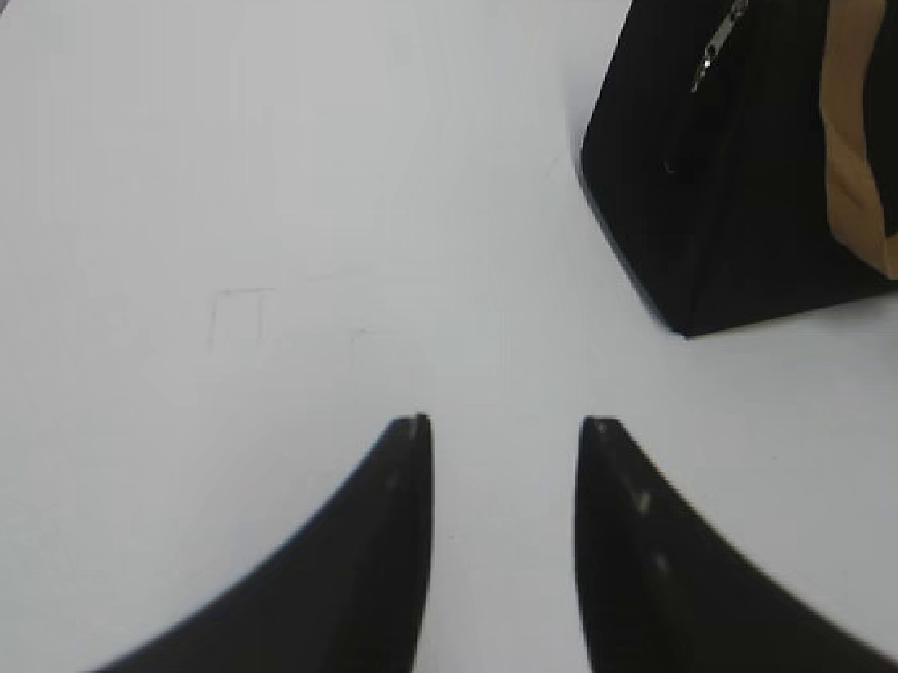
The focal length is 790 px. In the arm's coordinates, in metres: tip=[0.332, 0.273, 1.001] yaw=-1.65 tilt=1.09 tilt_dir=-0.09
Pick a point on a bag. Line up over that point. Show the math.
Bag: pixel (797, 126)
Spot straight below the gripper: below the picture
Gap right in the picture ≈ 0.128 m
Gap up in the picture ≈ 0.214 m
Picture right, in the arm's axes = (cos(yaw), sin(yaw)) = (cos(-1.65), sin(-1.65)) = (-0.079, -0.997)
Picture up, in the arm's axes = (-sin(yaw), cos(yaw)) = (0.997, -0.079)
Move = gap right × picture right + gap up × picture up = 0.128 × (-0.079, -0.997) + 0.214 × (0.997, -0.079) = (0.203, -0.145) m
Goal = tip + move = (0.332, 0.273) + (0.203, -0.145) = (0.535, 0.128) m
Length of the move = √(0.203² + (-0.145)²) = 0.249 m
Lined up to begin with (within 0.02 m)? 0.249 ≥ 0.02, so no
